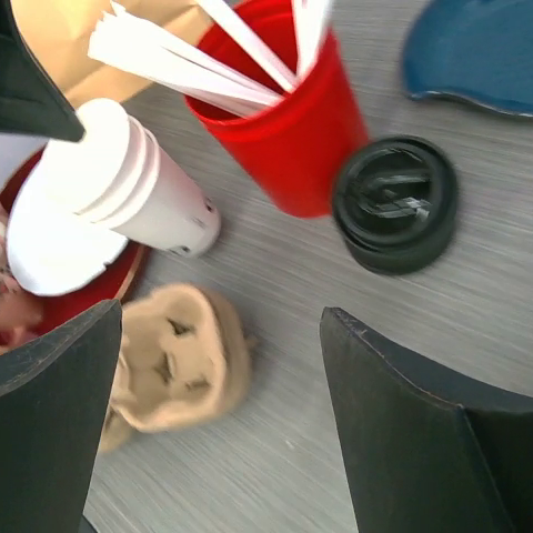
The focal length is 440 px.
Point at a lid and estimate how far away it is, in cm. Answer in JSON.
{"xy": [394, 200], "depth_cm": 29.9}
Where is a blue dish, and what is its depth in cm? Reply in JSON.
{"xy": [505, 56], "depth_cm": 34.6}
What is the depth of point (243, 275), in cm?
41.4
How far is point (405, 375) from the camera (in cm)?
8.7
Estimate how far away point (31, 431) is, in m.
0.083
